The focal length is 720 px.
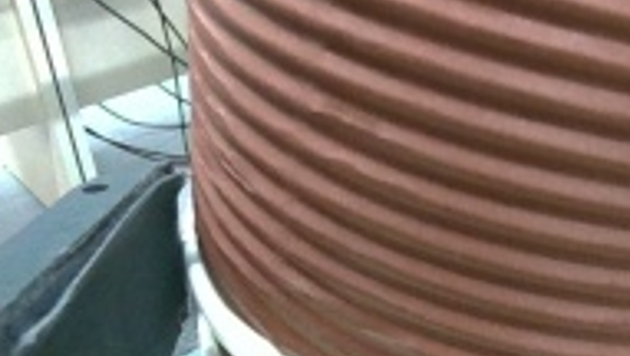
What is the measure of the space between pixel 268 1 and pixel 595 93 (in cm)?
2.6

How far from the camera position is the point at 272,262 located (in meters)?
0.065

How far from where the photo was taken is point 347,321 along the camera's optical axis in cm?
6.2

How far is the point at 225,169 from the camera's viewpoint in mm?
67

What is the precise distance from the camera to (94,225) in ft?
0.267

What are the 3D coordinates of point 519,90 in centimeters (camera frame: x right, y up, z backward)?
(1.5, 0.6, -4.9)

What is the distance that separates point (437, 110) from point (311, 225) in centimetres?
1.5

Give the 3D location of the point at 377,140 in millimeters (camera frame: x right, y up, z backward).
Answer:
(5, 3, -54)

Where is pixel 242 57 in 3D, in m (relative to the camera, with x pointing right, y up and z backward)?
(-0.006, 0.010, -0.061)

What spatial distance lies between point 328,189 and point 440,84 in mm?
13

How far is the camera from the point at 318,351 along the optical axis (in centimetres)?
6.5

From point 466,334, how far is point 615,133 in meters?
0.020

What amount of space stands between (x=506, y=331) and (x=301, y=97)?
0.025 metres

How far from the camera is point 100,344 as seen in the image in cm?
8.0

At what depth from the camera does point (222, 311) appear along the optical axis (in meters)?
0.074

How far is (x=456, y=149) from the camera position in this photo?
0.052 metres

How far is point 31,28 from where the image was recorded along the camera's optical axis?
138.3cm
